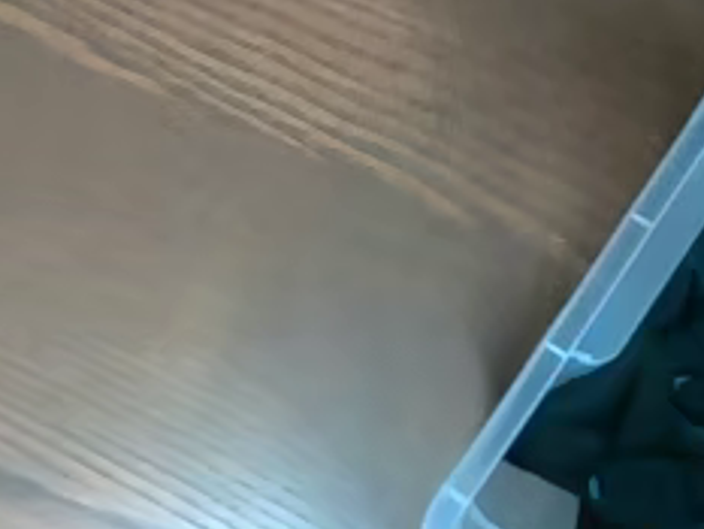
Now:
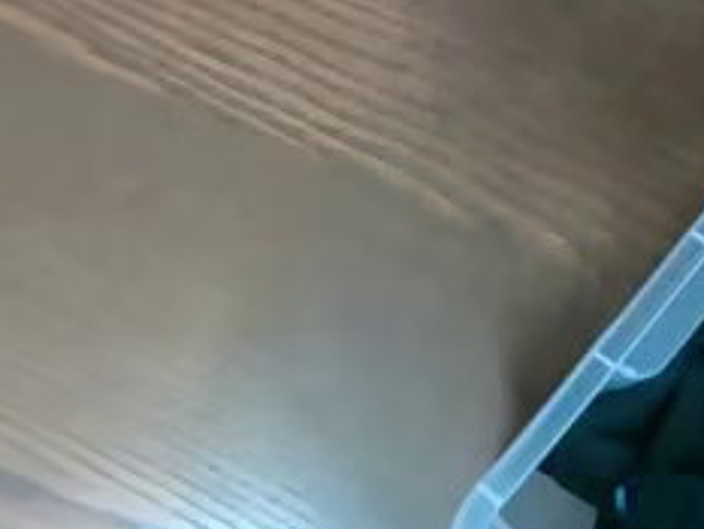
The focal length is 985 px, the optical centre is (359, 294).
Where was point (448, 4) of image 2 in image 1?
[447, 3]
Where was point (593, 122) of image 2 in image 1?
[592, 121]
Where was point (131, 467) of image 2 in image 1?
[130, 466]
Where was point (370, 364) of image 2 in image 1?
[369, 363]
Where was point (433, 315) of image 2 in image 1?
[432, 315]
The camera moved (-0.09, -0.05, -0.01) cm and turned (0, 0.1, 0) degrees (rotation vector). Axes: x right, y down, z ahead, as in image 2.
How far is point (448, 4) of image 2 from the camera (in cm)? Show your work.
Same point in image 1: (447, 3)
Lens distortion: small
Corrected for the turn = (447, 3) rotated by (0, -0.1, 0) degrees = (445, 3)
Disparity in x = 445 - 448 = -3 px, too small to triangulate
Estimated depth: about 46.4 cm
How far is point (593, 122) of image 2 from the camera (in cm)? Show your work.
Same point in image 1: (592, 121)
Lens distortion: small
Corrected for the turn = (592, 121) rotated by (0, -0.1, 0) degrees = (590, 121)
Disparity in x = 590 - 593 = -3 px, too small to triangulate
Estimated depth: about 45.7 cm
